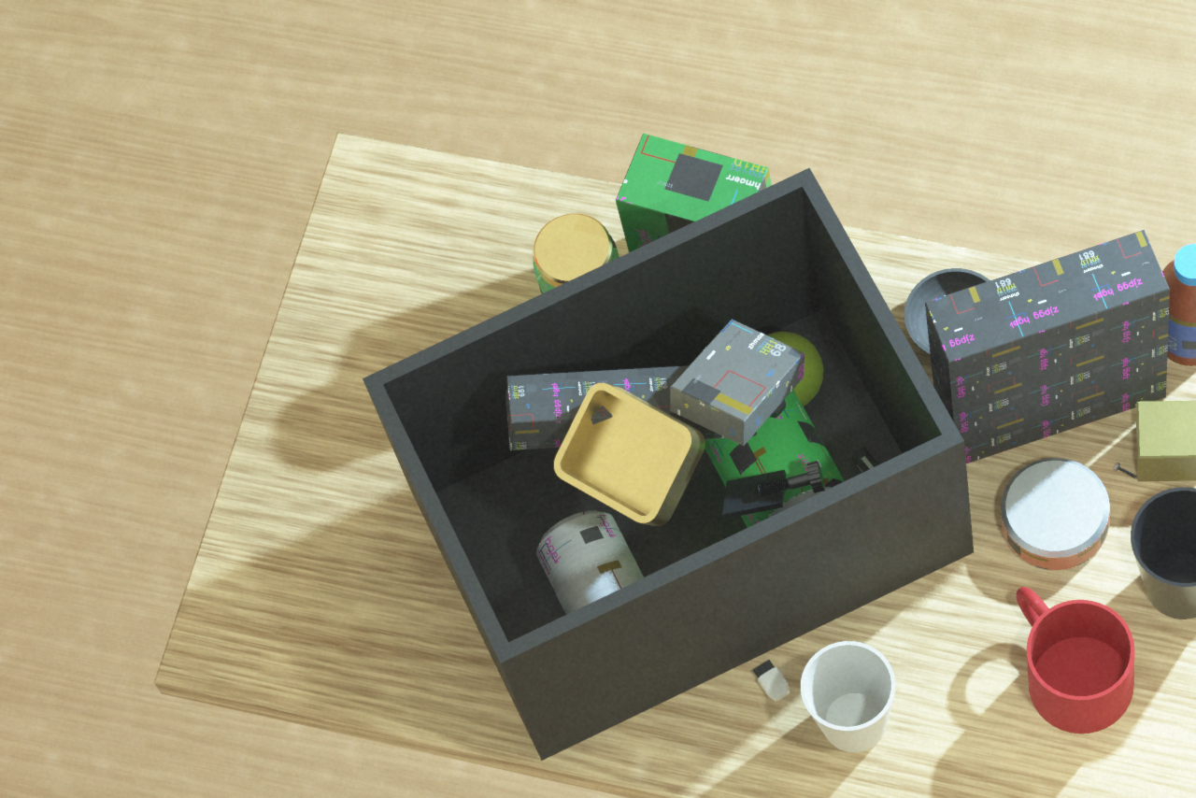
1. How far is the cup at (849, 694) from where the picture was taken?
9.5 ft
2. Quick one: depth of the plug at (772, 680)?
9.6 ft
3. the spot at (712, 461) vs the spot at (570, 789), which is further away
the spot at (570, 789)
4. What's the range from the camera to the can at (1055, 514)?
9.6 ft
